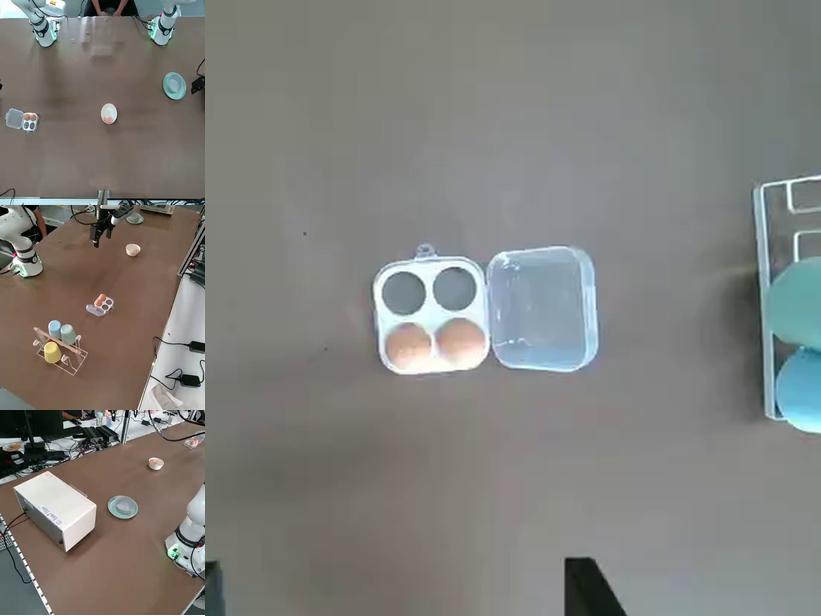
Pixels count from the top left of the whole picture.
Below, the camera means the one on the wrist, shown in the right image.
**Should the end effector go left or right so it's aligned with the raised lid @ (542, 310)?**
Right.

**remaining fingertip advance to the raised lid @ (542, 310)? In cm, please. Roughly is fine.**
37 centimetres.

